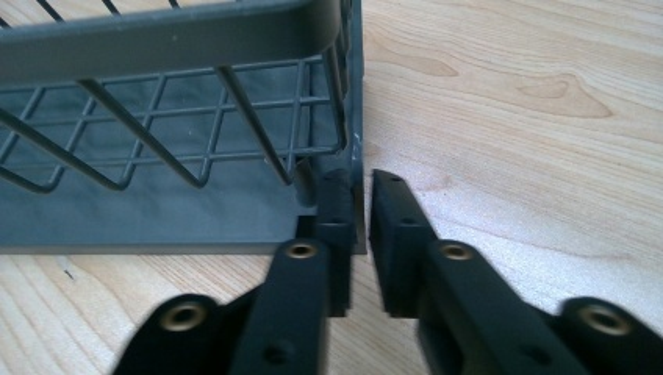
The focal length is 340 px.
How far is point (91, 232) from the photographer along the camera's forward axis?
14.1 centimetres

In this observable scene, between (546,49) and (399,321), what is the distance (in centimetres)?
15.1

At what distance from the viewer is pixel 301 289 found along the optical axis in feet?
0.203

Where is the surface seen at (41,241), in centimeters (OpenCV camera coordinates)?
(-11.9, 2.2, 13.9)

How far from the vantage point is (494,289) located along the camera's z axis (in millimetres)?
61

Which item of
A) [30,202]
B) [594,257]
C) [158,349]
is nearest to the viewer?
[158,349]

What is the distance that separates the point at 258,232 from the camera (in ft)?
0.417

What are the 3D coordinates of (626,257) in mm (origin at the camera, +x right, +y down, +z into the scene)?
(105, 25, 119)

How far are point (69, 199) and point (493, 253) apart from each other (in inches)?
7.19

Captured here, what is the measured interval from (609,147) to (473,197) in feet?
0.201

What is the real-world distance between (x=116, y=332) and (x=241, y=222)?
65 mm

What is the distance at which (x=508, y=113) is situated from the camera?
0.504ft

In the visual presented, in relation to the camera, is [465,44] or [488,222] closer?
[488,222]

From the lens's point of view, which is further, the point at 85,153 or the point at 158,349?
the point at 85,153

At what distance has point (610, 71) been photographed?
0.157 meters

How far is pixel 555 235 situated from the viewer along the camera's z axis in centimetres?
12.6

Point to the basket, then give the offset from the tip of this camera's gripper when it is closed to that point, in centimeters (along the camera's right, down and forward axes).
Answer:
(157, 194), offset (-8.6, -0.3, 3.9)

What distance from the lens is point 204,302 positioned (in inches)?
2.43
